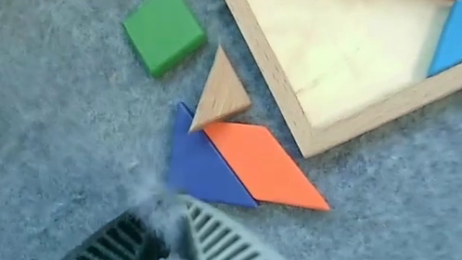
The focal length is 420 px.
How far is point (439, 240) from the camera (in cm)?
18.0
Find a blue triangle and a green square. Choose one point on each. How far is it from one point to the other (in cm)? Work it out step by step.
Blue triangle: pixel (200, 174), depth ≈ 20.5 cm
Green square: pixel (163, 30), depth ≈ 22.0 cm
Difference in the image plane ≈ 7.7 cm
Depth difference = 22.0 - 20.5 = 1.5 cm
Straight-line distance = √(difference in the image plane² + depth difference²) = √(7.7² + 1.5²) = 7.8 cm
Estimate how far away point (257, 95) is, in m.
0.211
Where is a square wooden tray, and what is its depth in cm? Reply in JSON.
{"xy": [318, 132], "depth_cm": 19.1}
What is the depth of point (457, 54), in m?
0.176
